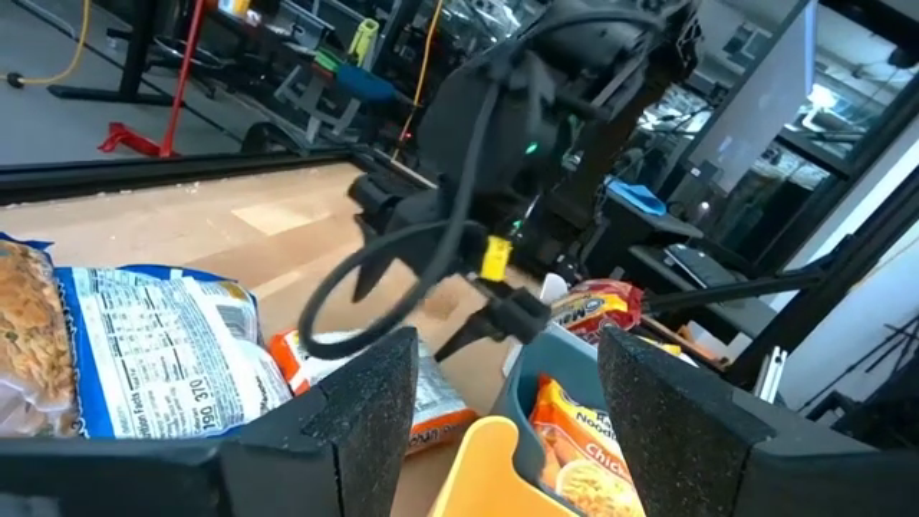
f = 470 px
the blue-white noodle packet relative offset (hand frame) (millimetres; use signs: + is right and down and forward): (-154, +79, +101)
